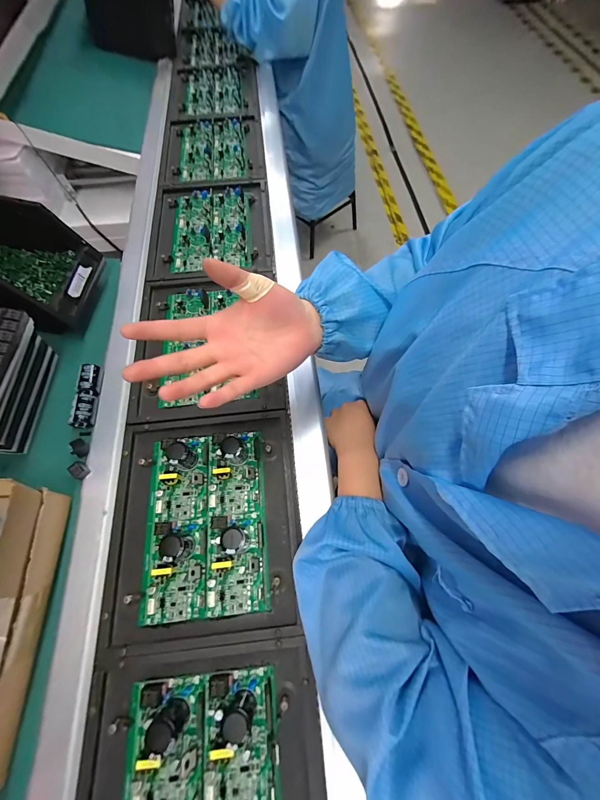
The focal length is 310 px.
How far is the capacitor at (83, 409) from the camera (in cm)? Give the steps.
Endpoints: (88, 394), (80, 430)
Actual size: about 5.3 cm
Apparent size = sqrt((88 - 80)^2 + (430 - 394)^2) = 37 px
Distance from the camera = focal length * actual size / apparent size = 310 * 5.3 / 37 = 44.4 cm
